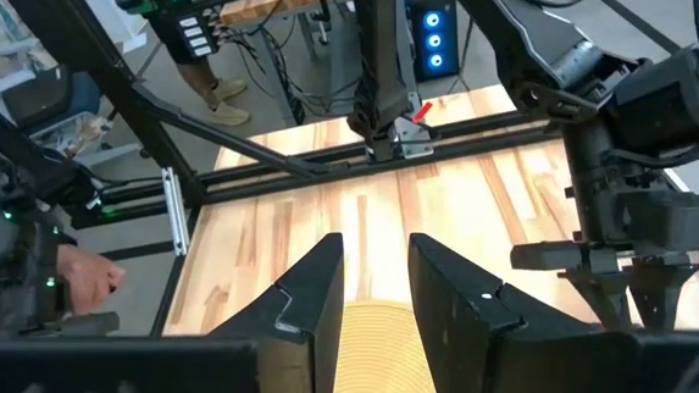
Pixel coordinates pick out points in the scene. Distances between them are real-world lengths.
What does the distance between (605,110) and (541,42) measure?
0.257ft

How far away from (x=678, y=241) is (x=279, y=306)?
315 mm

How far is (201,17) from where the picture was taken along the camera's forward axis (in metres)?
1.597

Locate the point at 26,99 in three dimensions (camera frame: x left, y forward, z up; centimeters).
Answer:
(165.4, 196.8, 49.6)

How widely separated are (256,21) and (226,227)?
3.636 feet

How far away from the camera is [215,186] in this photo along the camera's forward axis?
77.0 cm

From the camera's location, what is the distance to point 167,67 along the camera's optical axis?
331.0 centimetres

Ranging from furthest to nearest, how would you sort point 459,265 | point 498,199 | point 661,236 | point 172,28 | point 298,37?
point 298,37, point 172,28, point 498,199, point 661,236, point 459,265

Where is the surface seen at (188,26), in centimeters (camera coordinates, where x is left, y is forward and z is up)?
(67.1, 161.2, 70.9)

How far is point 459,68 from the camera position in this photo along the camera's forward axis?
7.592 ft

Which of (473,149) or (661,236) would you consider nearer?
(661,236)

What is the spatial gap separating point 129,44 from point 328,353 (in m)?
4.467

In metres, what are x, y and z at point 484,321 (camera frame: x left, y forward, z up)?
(-0.022, 0.065, -0.020)

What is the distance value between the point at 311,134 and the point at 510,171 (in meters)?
0.395

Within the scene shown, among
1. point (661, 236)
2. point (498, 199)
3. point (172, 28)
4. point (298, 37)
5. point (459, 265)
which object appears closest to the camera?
point (459, 265)

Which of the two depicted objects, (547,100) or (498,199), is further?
(498,199)

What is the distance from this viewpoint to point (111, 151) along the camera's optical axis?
250.1cm

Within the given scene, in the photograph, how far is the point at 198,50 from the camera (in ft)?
5.549

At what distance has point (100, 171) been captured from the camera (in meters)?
2.497

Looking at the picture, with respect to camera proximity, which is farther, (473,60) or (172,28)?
(473,60)

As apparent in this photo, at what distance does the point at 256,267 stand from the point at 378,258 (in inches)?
7.67

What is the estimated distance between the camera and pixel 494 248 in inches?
21.81

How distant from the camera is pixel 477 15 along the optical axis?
359mm
